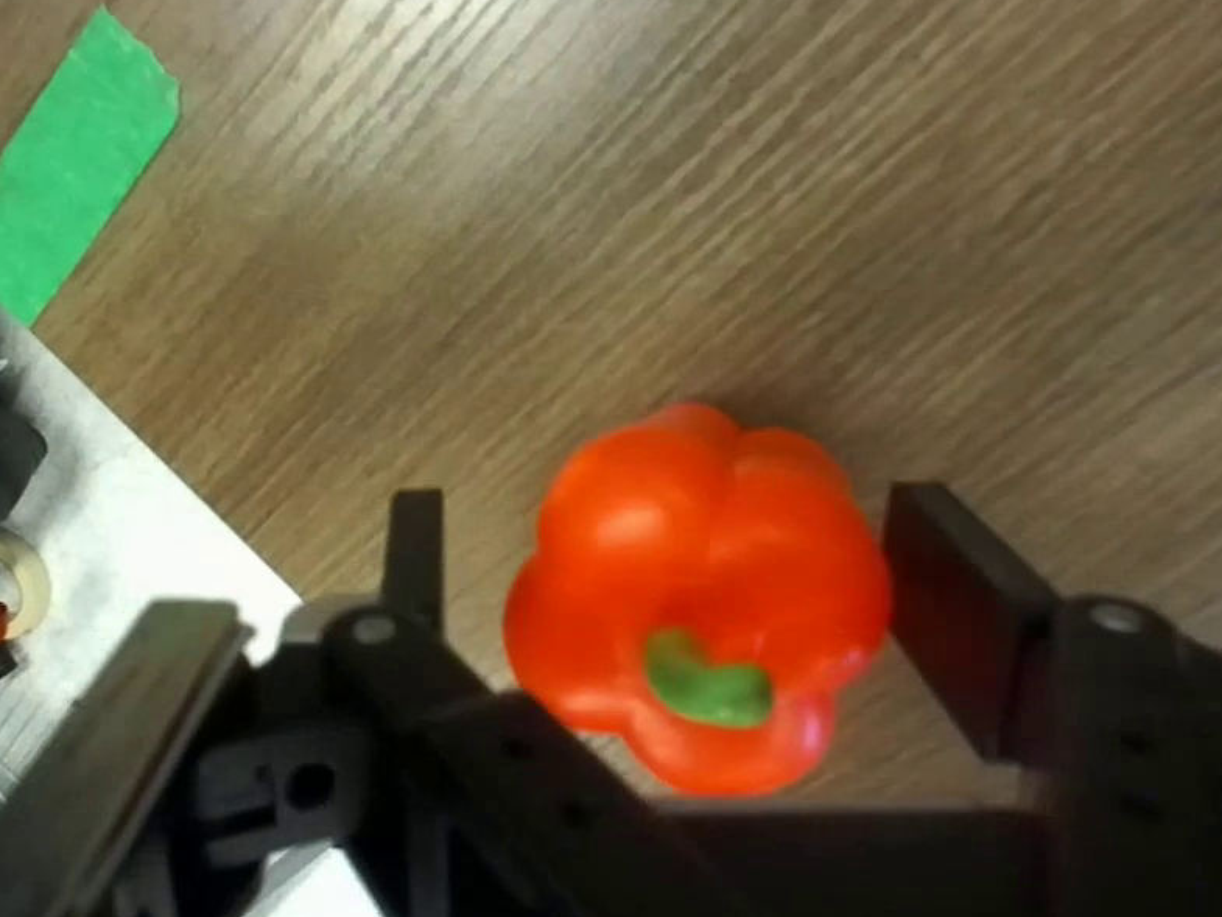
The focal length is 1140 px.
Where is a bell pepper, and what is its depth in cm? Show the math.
Location: (698, 600)
Edge pixels: (543, 509), (855, 674)
Apparent size = √((855 − 543)² + (674 − 509)²) = 353 px
True size ≈ 4.8 cm
Depth = focal length × true size / apparent size = 1140 × 4.8 / 353 = 15.5 cm
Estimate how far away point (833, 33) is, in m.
0.173
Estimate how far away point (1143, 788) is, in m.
0.090
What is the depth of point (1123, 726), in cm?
9.8
